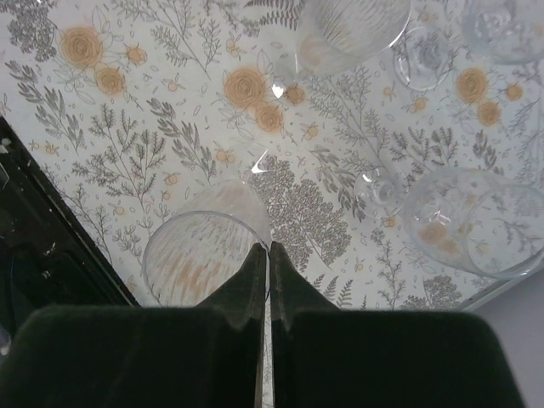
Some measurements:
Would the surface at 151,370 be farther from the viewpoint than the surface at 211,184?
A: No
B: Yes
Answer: A: No
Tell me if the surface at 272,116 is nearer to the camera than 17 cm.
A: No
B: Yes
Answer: A: No
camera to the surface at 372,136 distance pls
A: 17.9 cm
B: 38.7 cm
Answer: B: 38.7 cm
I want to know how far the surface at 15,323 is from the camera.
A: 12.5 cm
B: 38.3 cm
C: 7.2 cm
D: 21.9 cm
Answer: B: 38.3 cm
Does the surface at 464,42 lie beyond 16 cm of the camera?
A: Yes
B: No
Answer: A: Yes
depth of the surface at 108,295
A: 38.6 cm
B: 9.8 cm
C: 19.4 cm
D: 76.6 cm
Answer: A: 38.6 cm
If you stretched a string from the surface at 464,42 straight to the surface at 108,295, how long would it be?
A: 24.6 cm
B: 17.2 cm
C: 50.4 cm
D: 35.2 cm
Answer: C: 50.4 cm
